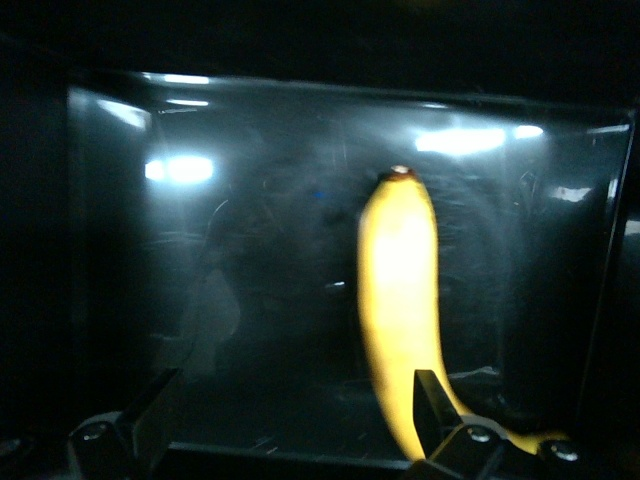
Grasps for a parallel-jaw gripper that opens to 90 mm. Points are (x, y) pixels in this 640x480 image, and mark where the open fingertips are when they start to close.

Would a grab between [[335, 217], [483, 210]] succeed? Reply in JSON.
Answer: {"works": false, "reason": "off_balance"}

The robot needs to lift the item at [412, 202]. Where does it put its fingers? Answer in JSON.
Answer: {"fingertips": [[337, 314], [449, 302]]}

